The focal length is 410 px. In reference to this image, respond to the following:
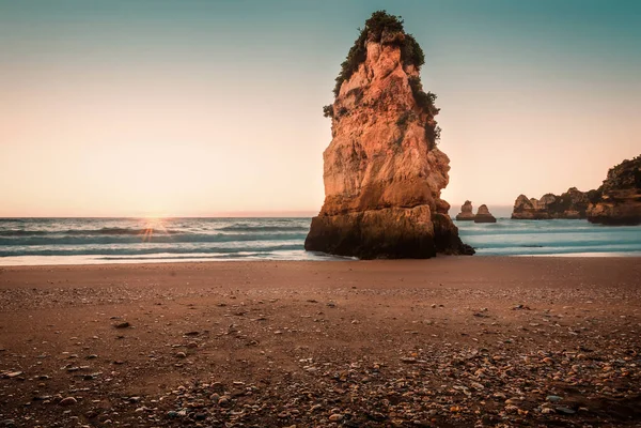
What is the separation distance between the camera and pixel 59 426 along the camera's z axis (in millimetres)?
3986

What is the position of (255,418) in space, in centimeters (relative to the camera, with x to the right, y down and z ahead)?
(-66, 209, 417)

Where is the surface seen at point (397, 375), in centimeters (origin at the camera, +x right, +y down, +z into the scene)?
(101, 210, 532)

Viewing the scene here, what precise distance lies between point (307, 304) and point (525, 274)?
10.9 m

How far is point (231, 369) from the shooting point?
5.55m

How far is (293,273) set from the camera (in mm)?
16938

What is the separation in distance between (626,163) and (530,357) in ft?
265

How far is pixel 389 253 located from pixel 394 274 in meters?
8.03

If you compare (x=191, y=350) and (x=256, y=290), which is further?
(x=256, y=290)

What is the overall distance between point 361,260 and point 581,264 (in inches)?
437

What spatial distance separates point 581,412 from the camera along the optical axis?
4250 mm

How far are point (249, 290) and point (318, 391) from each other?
791 centimetres

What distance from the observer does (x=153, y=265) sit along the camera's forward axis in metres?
19.5

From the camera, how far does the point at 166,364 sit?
5.74 m

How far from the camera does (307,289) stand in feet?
41.6

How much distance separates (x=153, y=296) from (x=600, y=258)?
23890 mm

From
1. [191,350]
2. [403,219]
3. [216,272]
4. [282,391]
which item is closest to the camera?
[282,391]

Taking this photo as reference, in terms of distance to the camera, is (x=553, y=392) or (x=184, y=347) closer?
(x=553, y=392)

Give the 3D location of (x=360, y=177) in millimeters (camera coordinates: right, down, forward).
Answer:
(2834, -2607, 28828)

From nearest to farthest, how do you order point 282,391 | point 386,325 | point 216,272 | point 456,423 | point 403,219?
point 456,423 → point 282,391 → point 386,325 → point 216,272 → point 403,219

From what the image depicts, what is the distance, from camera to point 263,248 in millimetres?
34938

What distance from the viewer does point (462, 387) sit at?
15.9ft

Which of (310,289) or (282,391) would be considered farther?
(310,289)
